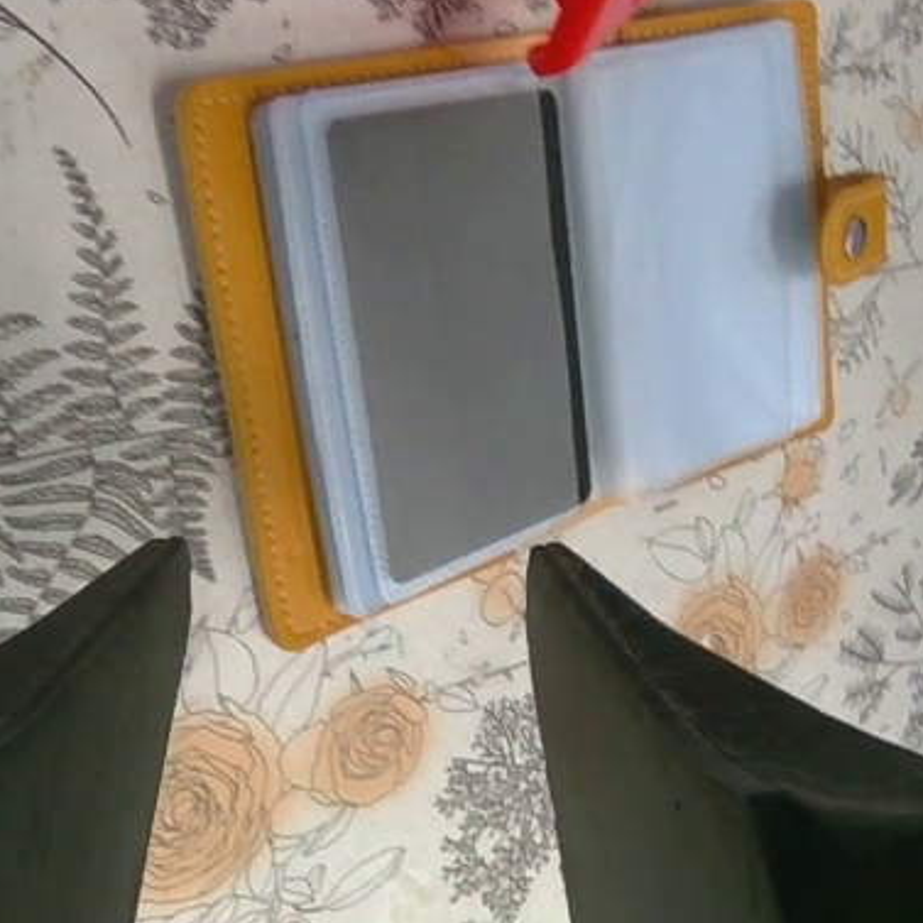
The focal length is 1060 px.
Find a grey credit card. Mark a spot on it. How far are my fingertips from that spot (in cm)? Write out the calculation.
Where the fingertips would meet: at (360, 562), depth ≈ 14.9 cm
Grey credit card: at (444, 167), depth ≈ 19.0 cm
Ahead = object depth − fingertip depth = 19.0 − 14.9 = 4.1 cm
Right of the fingertips ≈ 1.5 cm
Down from the fingertips ≈ -6.6 cm
Straight-line distance = √(ahead² + right² + down²) = √(4.1² + 1.5² + (-6.6)²) = 7.9 cm
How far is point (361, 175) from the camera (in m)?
0.181
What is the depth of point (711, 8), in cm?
23.7
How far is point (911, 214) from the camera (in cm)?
29.3
